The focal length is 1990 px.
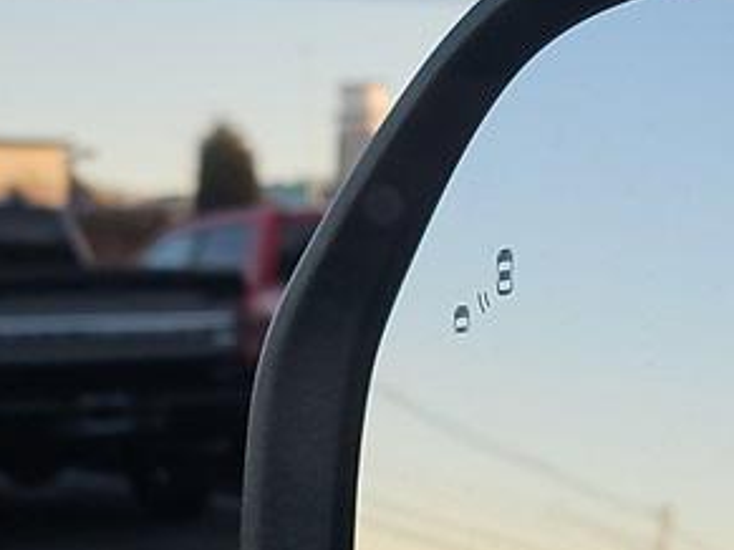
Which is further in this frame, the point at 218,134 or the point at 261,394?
the point at 218,134

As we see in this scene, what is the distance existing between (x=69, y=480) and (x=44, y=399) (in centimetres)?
416

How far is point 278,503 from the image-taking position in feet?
5.57

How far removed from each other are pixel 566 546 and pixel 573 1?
0.93 metres

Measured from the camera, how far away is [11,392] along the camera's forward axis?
434 inches

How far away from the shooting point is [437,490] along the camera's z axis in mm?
2419

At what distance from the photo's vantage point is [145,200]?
31042mm

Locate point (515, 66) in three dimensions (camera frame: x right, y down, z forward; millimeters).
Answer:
(140, -196, 1877)

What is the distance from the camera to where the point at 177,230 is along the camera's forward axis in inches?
590

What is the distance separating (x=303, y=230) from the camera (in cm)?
1344

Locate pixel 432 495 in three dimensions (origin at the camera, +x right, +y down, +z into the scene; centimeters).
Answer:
(8, 27, 241)

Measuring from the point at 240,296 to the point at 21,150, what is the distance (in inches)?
539

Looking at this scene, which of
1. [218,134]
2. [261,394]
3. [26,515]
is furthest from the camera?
[218,134]

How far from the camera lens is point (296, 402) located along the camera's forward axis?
1751 millimetres

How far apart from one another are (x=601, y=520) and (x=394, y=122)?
2.48 ft

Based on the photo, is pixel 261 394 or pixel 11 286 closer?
pixel 261 394

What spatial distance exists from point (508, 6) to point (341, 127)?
8.17 metres

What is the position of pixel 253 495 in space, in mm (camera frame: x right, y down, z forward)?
(-96, 186, 1674)

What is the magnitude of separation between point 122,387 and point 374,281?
373 inches

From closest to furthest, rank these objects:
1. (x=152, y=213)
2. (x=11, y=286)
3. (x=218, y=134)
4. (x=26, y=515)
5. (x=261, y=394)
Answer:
(x=261, y=394), (x=11, y=286), (x=26, y=515), (x=152, y=213), (x=218, y=134)

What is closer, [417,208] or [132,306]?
[417,208]

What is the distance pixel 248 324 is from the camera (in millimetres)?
11519

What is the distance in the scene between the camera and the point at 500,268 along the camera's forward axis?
1.95 metres
